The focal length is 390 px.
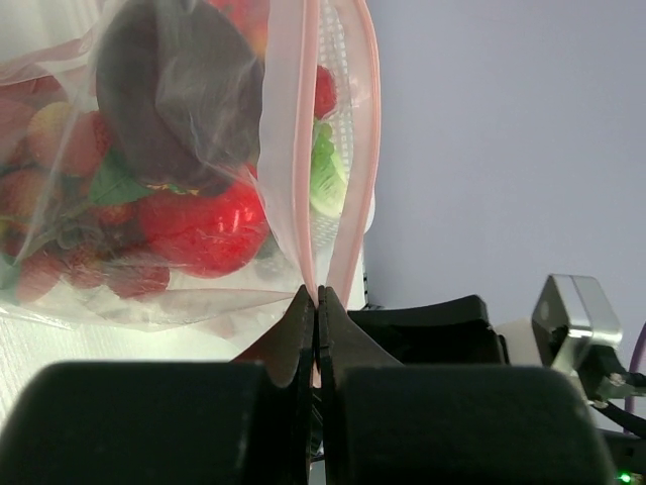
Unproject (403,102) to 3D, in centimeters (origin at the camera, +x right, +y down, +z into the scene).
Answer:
(14.5, -26.5, 72.4)

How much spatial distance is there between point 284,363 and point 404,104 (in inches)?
28.43

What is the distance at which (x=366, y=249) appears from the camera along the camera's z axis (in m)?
0.853

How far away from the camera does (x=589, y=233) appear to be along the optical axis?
0.618 meters

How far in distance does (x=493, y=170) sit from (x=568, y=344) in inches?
21.23

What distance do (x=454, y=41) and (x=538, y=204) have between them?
304mm

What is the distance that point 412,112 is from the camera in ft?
2.362

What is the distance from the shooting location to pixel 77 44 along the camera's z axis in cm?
31.6

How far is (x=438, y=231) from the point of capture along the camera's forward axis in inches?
29.74

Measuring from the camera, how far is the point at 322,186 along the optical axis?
478mm

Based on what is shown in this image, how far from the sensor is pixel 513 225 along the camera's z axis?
68.0 cm

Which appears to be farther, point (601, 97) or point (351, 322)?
point (601, 97)

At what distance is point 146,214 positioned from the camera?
22.9 cm

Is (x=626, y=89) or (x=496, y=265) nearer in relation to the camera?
(x=626, y=89)

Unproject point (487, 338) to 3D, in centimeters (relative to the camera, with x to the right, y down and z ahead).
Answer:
(9.5, 5.4, 22.9)

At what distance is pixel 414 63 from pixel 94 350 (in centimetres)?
65.3

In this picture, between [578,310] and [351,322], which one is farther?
[578,310]

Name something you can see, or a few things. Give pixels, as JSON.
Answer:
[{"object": "stiffer zipper", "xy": [293, 153]}]
